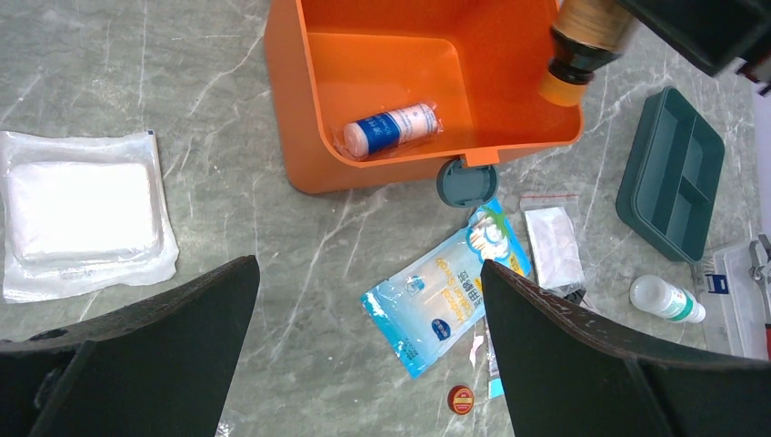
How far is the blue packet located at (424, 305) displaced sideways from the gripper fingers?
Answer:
0.042 meters right.
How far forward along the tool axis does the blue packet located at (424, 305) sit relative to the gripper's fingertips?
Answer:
0.088 meters in the pointing direction.
